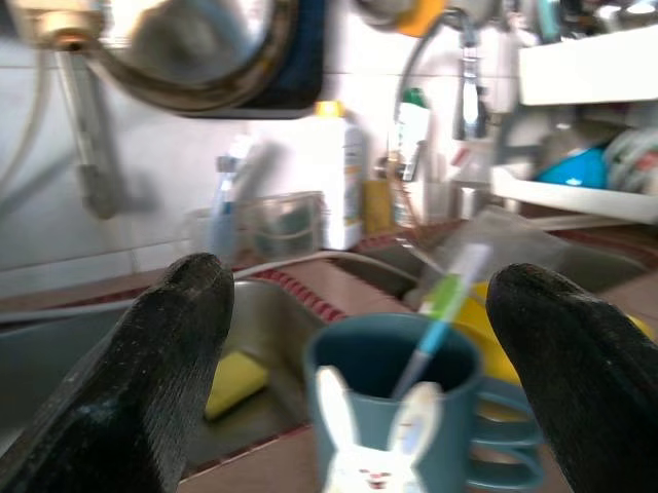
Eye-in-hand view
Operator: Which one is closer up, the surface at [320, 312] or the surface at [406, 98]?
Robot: The surface at [320, 312].
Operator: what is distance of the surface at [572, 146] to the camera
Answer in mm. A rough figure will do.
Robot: 754 mm.
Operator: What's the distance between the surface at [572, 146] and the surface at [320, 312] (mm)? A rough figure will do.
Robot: 598 mm.
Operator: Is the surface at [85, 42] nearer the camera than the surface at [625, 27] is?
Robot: Yes.
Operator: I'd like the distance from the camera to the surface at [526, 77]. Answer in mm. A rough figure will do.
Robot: 722 mm.
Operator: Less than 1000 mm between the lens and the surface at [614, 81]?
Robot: Yes.
